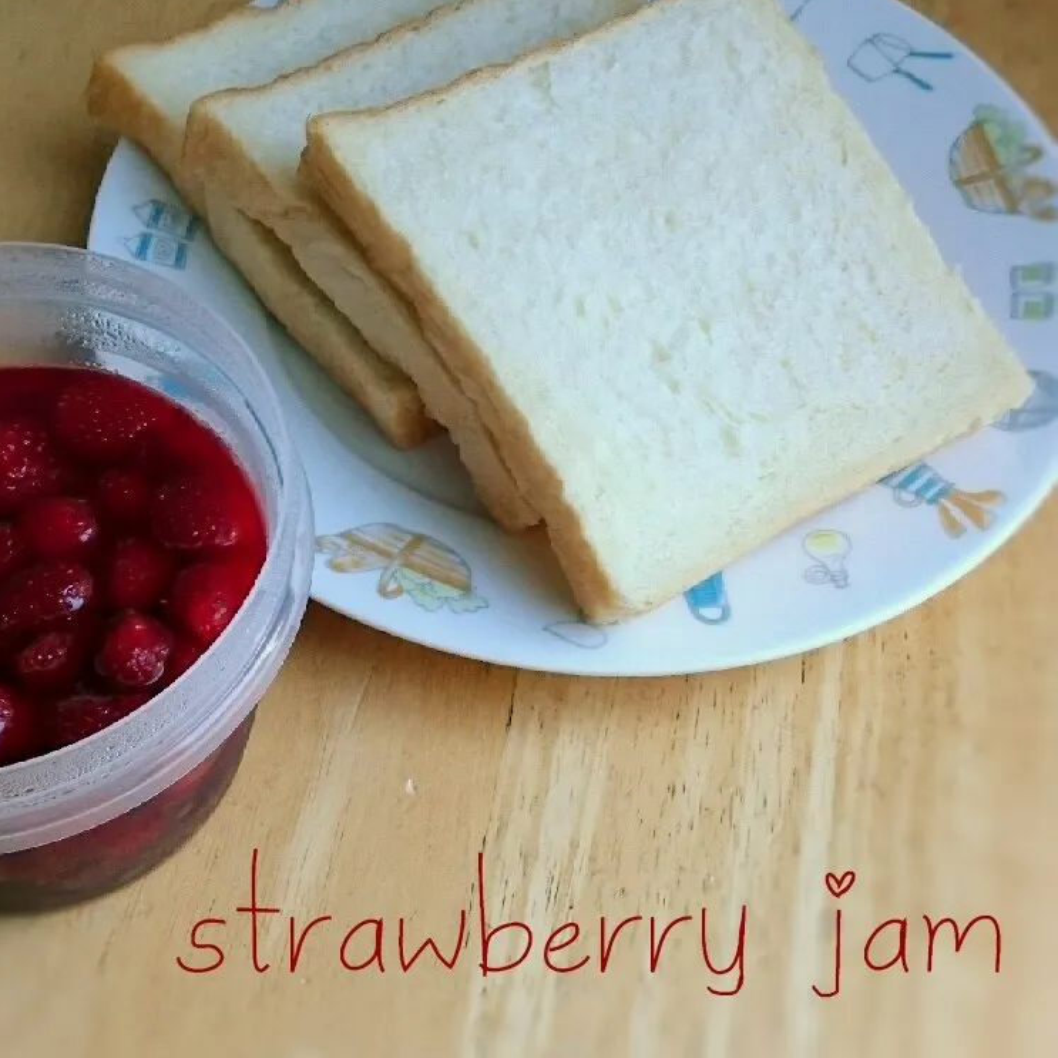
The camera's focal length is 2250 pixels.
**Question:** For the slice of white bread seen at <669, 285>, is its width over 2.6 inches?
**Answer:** Yes.

